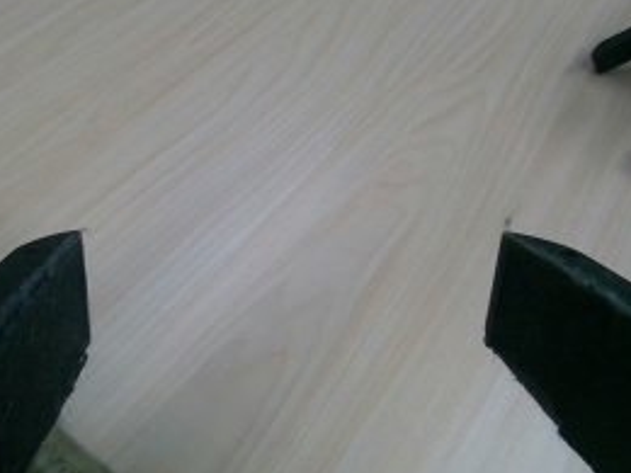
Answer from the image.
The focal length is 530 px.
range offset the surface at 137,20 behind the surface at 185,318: 0.114 meters.
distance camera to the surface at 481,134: 0.360 meters.
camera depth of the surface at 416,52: 0.396 meters.
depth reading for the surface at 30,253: 0.078 meters.
